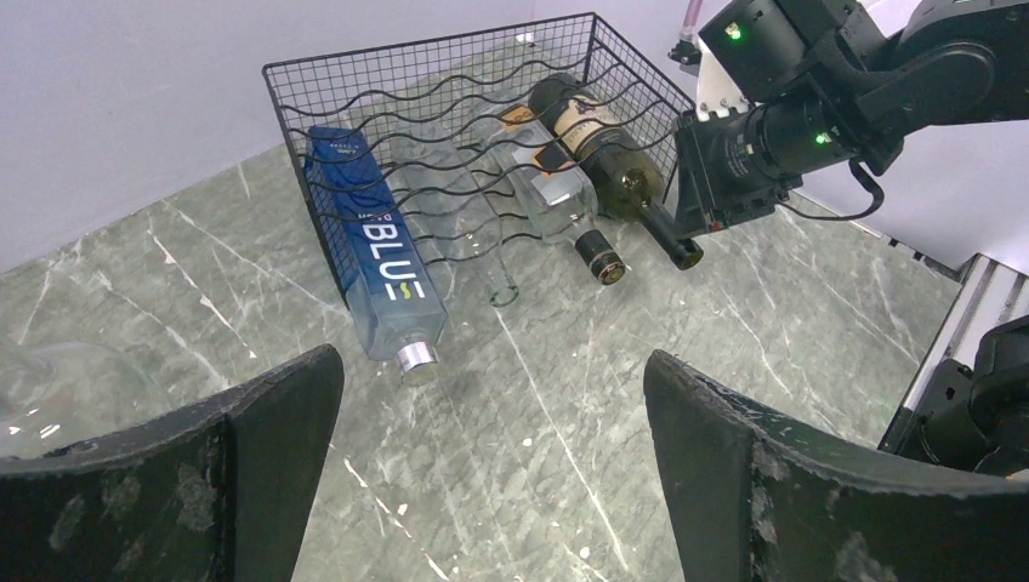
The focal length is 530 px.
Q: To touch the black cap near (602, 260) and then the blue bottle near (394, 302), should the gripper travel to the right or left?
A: left
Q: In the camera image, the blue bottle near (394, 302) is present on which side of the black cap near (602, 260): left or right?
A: left
